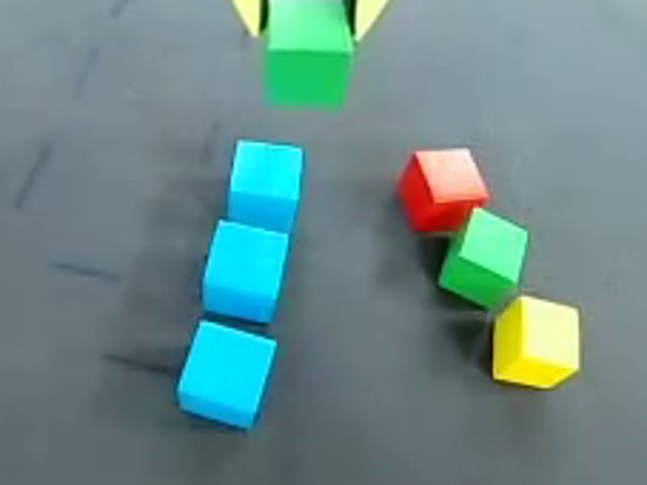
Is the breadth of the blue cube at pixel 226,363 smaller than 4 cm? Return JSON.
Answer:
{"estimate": true}
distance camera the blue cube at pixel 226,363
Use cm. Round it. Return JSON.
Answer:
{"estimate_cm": 23}
